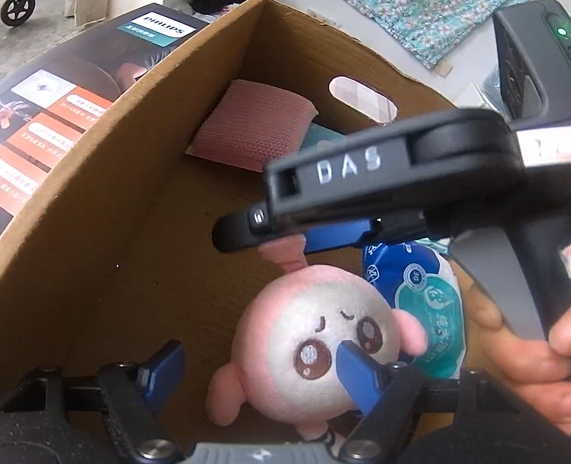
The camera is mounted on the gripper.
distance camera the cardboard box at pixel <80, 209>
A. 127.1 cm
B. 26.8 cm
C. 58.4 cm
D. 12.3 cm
D

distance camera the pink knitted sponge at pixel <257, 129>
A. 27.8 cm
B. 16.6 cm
A

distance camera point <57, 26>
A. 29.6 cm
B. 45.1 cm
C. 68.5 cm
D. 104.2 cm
D

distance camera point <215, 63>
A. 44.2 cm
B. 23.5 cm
B

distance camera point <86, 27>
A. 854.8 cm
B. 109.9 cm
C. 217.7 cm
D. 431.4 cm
B

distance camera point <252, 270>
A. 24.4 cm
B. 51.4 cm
A

